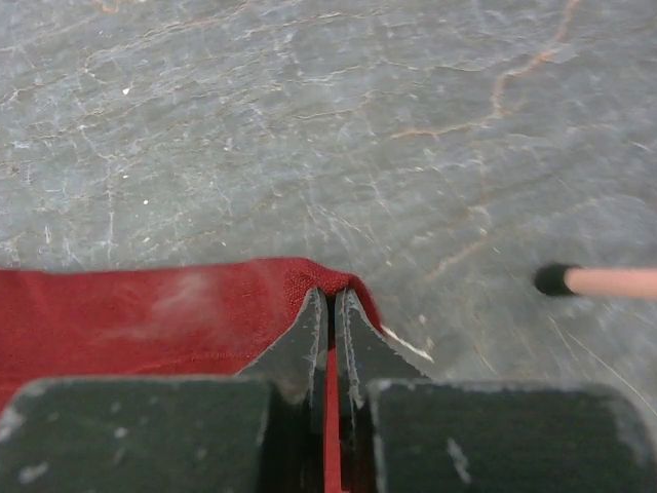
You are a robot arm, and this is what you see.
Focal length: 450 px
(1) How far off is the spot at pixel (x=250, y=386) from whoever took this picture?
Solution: 3.5cm
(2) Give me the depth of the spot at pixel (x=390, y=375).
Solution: 7.8cm
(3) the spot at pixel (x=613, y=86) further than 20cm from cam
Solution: yes
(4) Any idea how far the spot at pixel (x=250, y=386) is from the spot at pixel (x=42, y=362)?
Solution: 26.8cm
